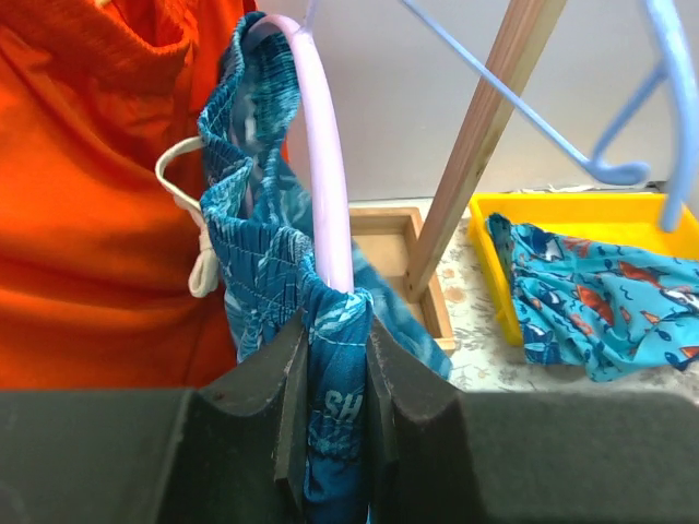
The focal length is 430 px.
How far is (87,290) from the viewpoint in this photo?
29.9 cm

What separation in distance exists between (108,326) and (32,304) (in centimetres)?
7.1

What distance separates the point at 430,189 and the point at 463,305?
0.238 m

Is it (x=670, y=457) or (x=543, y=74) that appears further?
(x=543, y=74)

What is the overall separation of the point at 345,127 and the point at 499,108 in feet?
1.043

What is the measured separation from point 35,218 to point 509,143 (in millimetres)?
671

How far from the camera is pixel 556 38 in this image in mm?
564

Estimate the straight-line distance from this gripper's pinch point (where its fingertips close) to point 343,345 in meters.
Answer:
0.042

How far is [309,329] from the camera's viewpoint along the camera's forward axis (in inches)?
4.60

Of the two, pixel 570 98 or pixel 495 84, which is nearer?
pixel 495 84

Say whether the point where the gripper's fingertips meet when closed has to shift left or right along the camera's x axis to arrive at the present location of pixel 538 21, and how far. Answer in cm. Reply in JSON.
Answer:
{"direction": "right", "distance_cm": 13.9}

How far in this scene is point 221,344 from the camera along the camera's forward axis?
488 mm

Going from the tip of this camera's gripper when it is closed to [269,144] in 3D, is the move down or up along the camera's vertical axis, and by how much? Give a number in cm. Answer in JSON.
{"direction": "up", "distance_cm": 8.6}

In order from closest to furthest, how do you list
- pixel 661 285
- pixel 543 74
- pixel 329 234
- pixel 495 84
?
pixel 329 234 → pixel 495 84 → pixel 661 285 → pixel 543 74

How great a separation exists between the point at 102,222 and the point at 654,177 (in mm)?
959

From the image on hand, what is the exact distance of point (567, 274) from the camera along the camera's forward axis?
0.623m

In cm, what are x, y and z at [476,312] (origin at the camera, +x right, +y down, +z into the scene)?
(19.6, 6.7, 61.7)

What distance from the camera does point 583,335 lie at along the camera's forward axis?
1.633 ft

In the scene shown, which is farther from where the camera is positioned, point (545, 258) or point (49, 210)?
point (545, 258)

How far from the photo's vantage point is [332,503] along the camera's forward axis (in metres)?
0.113

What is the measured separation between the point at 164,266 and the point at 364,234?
367 mm

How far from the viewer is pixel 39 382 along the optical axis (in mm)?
280

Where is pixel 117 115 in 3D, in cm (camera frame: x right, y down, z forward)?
(-15.1, -10.2, 28.7)

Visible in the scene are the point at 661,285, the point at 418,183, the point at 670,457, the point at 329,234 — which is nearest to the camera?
the point at 670,457

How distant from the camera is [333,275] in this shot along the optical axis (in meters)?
0.118

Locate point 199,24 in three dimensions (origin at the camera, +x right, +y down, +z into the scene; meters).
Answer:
(-0.120, -0.205, 0.360)

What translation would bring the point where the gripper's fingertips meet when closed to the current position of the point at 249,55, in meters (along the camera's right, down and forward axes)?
(-0.055, -0.148, 0.114)
